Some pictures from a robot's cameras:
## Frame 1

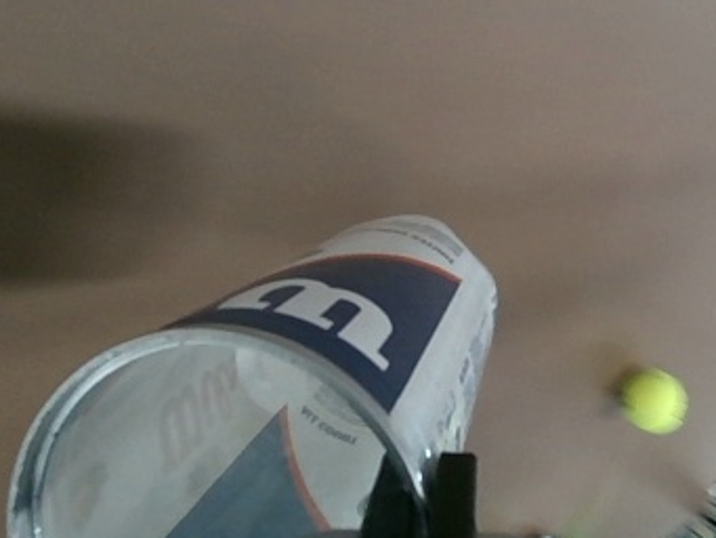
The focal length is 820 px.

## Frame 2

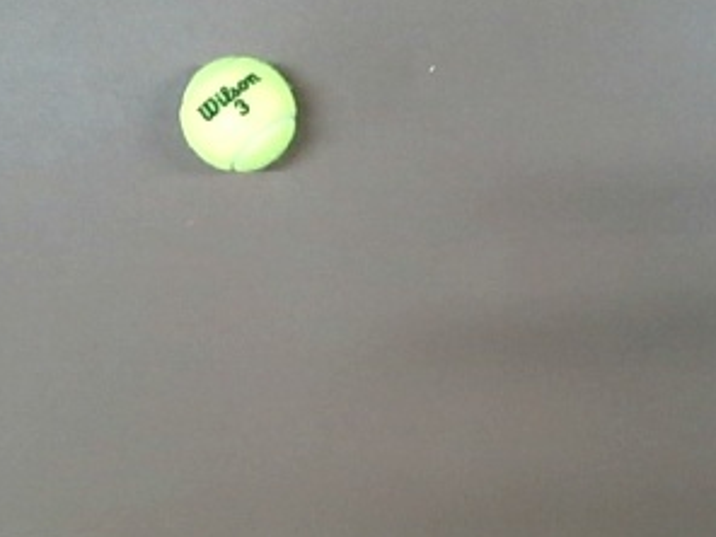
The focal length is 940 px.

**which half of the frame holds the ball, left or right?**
left

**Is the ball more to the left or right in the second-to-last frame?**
right

